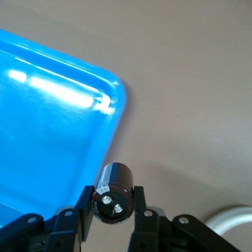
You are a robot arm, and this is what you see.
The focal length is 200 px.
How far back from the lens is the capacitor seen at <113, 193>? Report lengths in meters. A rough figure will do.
0.14
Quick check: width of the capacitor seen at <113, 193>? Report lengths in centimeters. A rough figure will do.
3
